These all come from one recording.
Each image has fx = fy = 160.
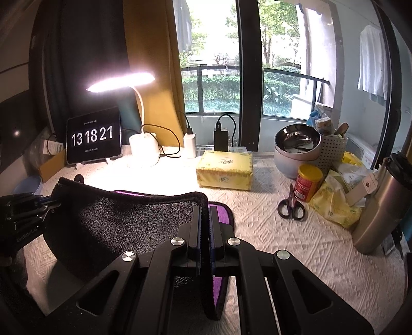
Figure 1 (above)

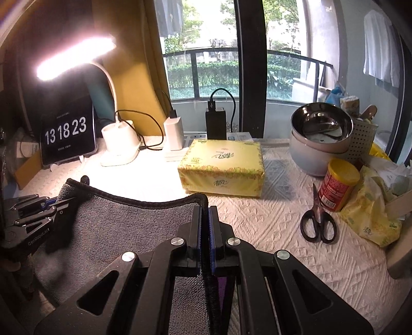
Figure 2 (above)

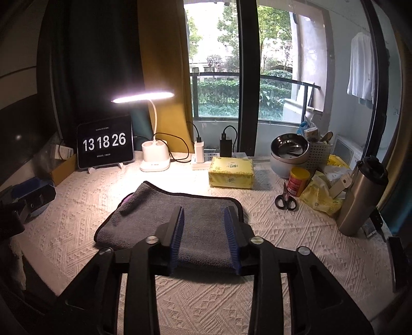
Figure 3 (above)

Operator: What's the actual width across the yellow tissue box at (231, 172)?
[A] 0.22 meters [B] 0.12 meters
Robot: B
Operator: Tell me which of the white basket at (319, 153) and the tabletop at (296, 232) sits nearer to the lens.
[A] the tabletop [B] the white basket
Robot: A
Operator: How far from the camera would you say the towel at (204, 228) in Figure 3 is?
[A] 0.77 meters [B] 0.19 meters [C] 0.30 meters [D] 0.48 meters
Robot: C
